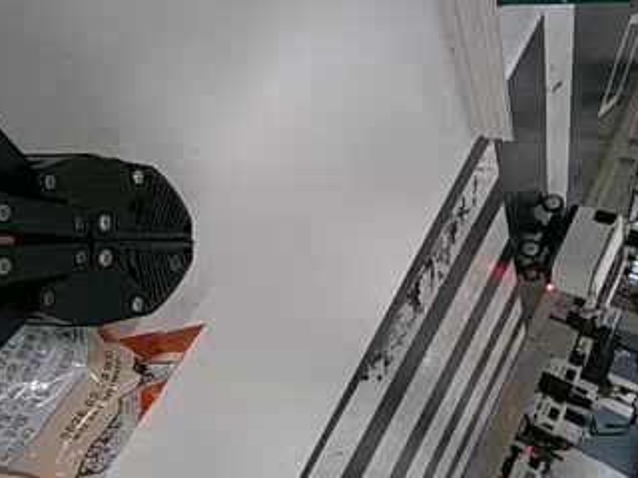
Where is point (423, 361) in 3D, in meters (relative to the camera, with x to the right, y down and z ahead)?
(0.714, 0.836, 2.939)

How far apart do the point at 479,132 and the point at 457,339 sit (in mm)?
3161

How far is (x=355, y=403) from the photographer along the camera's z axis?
7.577 feet

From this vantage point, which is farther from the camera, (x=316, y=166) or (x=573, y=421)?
(x=573, y=421)

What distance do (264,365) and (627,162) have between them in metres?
8.646

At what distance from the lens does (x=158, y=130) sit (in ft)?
0.728

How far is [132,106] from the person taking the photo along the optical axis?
0.683 feet

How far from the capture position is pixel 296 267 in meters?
0.335

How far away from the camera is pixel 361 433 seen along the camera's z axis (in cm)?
250.5

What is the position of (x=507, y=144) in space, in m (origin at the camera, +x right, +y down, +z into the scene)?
(1.271, -0.640, 2.888)

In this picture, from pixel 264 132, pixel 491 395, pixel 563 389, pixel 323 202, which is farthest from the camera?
pixel 563 389

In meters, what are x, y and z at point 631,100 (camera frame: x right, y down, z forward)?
(4.788, -2.129, 6.498)

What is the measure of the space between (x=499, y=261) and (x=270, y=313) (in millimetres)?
3651

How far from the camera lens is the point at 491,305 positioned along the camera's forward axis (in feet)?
12.678

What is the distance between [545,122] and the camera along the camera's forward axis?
3.415 metres

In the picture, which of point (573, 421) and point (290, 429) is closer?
point (290, 429)

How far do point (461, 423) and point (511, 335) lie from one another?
1234mm

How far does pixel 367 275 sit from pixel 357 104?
16.5cm

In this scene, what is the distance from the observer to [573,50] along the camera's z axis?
11.211ft

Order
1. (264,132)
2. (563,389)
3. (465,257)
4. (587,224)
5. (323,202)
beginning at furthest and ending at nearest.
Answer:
(563,389) > (587,224) > (465,257) > (323,202) > (264,132)

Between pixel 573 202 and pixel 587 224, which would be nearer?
pixel 587 224

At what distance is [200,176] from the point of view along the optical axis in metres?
0.248

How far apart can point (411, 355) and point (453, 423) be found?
1.929 meters
